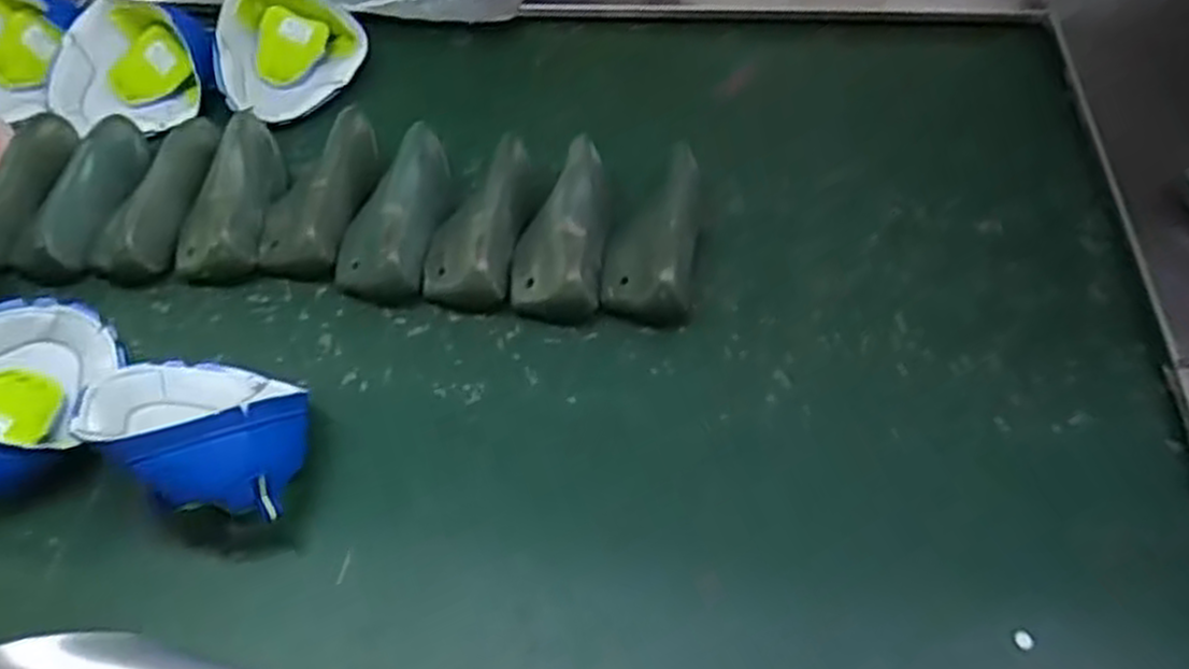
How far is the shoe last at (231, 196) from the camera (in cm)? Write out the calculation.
Opposite edges: (254, 115), (187, 280)
Physical span ≈ 17.0 cm
Span in pixels = √((254 − 187)² + (280 − 115)²) = 178 px
Focal length ≈ 860 px
Distance = focal length × physical span / span in pixels = 860 × 17.0 / 178 = 82.1 cm
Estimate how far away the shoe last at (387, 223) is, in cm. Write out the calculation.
Opposite edges: (427, 124), (361, 298)
Physical span ≈ 17.3 cm
Span in pixels = √((427 − 361)² + (298 − 124)²) = 186 px
Distance = focal length × physical span / span in pixels = 860 × 17.3 / 186 = 80.0 cm
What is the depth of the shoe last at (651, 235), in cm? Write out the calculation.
Opposite edges: (678, 142), (660, 325)
Physical span ≈ 16.1 cm
Span in pixels = √((678 − 660)² + (325 − 142)²) = 184 px
Distance = focal length × physical span / span in pixels = 860 × 16.1 / 184 = 75.3 cm
